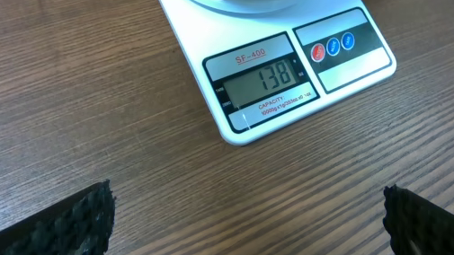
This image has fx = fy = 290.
**Question:** Should the end effector go left or right so it's aligned with the scale at (286, 49)?
**Answer:** Right.

**Question:** In the approach direction, what's the distance between the fingertips and the display at (266, 80) in inches?
**Answer:** Around 4.5 in to go.

**Question:** How far forward of the tool tip is the scale at (286, 49), along the tool axis in inches?
**Answer:** Estimated 5.3 in.

**Question:** Using the camera on my hand, how far up or down is the scale at (286, 49) from where I point in inches?
**Answer:** I'd say 0.4 in up.

